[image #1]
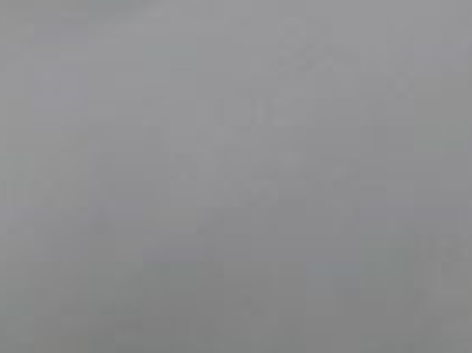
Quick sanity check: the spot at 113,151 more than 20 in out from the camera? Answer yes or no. No
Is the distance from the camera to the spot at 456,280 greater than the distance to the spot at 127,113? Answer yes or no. No
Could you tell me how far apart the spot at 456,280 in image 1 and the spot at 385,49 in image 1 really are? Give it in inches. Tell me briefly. I get 2.9 in.
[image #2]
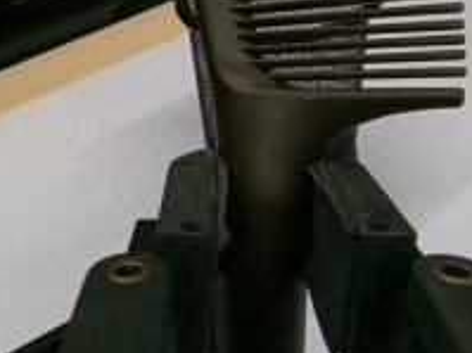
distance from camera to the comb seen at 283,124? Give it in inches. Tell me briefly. Approximately 3.7 in.
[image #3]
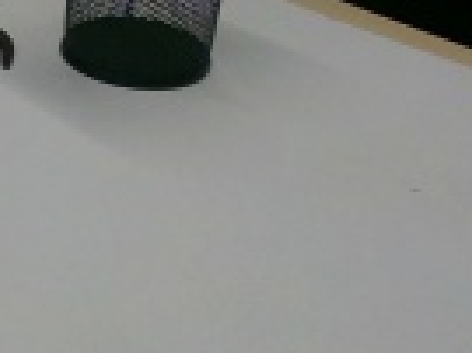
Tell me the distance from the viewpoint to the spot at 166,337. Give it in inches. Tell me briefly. I'd say 9.6 in.
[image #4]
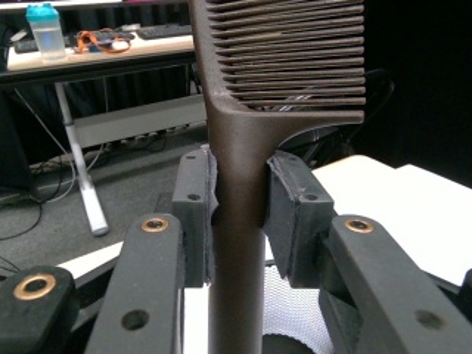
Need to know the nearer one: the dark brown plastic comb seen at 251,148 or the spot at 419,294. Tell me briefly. The spot at 419,294 is nearer the lens.
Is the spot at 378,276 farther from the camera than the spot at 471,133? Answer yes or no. No
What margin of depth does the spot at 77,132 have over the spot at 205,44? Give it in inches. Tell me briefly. The spot at 77,132 is 53.9 in farther back.
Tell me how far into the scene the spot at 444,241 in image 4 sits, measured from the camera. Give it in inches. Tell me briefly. 16.4 in, roughly.
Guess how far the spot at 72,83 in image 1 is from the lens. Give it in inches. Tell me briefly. I'd estimate 8.6 in.
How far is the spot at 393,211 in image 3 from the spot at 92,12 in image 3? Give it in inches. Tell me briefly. ~6.7 in
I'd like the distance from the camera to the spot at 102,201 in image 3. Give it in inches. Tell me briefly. Roughly 11.8 in from the viewpoint.
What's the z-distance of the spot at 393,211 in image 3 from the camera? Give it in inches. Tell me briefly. The spot at 393,211 in image 3 sits about 13.3 in away.
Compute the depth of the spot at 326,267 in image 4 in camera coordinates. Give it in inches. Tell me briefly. Around 3.0 in.
